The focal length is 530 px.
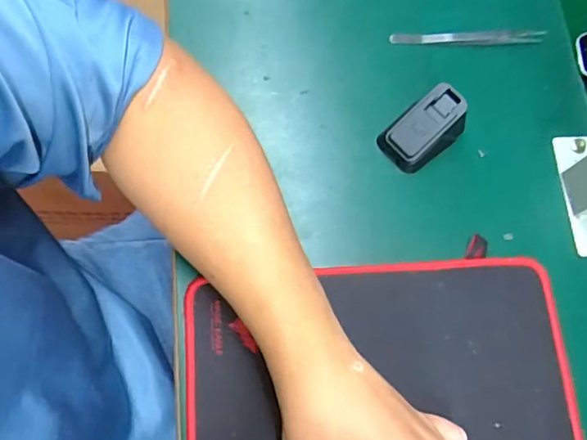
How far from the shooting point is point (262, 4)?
0.461 metres

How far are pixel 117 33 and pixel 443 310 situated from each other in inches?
11.25

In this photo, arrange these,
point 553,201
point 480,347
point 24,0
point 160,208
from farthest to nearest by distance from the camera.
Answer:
point 553,201 > point 480,347 > point 160,208 > point 24,0

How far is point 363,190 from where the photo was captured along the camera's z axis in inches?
16.20

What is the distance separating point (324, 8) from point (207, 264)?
0.263 metres

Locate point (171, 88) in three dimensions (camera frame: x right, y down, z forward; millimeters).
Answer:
(-76, -82, 326)

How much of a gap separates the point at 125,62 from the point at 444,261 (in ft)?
0.848

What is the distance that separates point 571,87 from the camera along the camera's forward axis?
0.436 metres

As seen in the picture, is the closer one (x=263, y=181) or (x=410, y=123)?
(x=263, y=181)

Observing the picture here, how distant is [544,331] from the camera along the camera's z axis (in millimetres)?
377

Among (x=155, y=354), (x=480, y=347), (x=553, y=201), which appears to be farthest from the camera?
(x=155, y=354)

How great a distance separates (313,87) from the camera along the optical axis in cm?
43.6

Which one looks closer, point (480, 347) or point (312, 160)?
point (480, 347)

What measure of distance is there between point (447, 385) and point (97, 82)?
302 millimetres

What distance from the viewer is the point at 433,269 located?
1.279 feet

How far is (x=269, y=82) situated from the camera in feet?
1.429

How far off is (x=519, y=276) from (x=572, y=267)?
4.4 centimetres

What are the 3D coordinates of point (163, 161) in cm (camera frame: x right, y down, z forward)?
(-7.8, -3.5, 31.7)

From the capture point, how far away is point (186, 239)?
12.75 inches

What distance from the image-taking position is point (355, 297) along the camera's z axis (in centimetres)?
37.9

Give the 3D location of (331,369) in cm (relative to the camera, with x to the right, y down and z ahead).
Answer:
(2.2, 8.5, 30.0)

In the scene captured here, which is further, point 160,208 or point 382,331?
point 382,331

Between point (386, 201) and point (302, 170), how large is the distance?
0.069m
